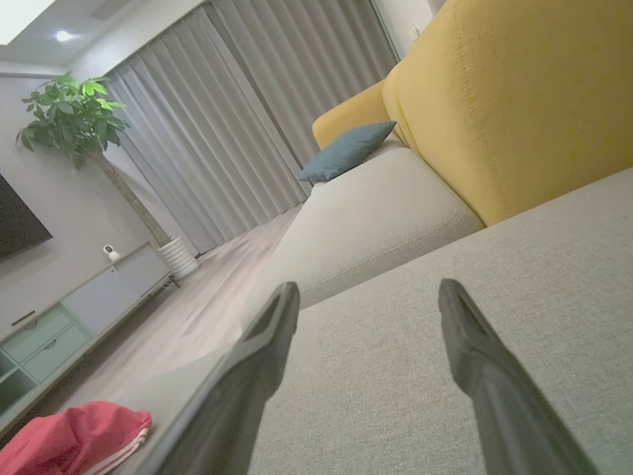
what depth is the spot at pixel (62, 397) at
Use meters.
Roughly 2.21 m.
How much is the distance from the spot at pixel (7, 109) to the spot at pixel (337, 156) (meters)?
Roughly 2.98 m.
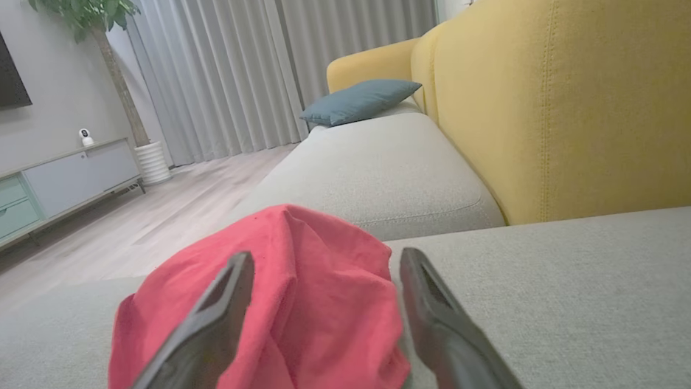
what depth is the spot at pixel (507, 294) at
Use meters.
Roughly 0.29 m.
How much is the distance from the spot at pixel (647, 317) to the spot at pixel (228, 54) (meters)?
Roughly 4.00 m.
